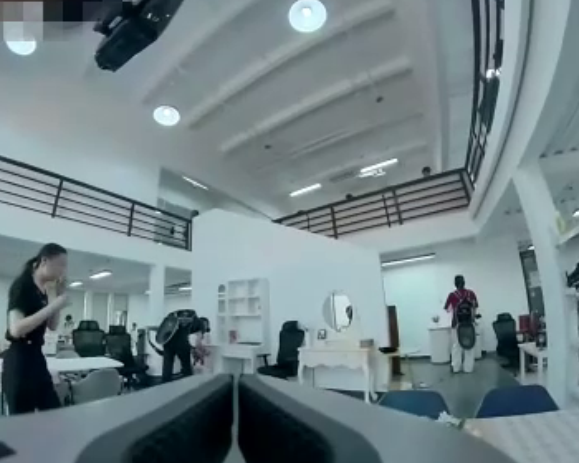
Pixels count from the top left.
Which is more close to camera, point 349,157 or point 182,242?
a: point 349,157
b: point 182,242
Answer:
b
How far away does point 399,394 sit from the point where this was shot?
a: 3.5 ft
b: 1.8 ft
c: 6.7 ft
d: 1.0 ft
Answer:
a
i need the depth for point 437,252
a: 38.0 ft
b: 17.4 ft
Answer:
b
Of point 252,220 and point 353,212, which has the smaller depth?
a: point 252,220
b: point 353,212
Answer:
a
Taking 30 ft as the threshold, is point 361,88 beyond it from the camera?
a: No
b: Yes
Answer:
a
If you stretched a string from point 399,394 straight to point 437,252, how long would it be?
a: 3.8 ft
b: 34.3 ft
c: 8.0 ft
d: 16.5 ft
Answer:
d
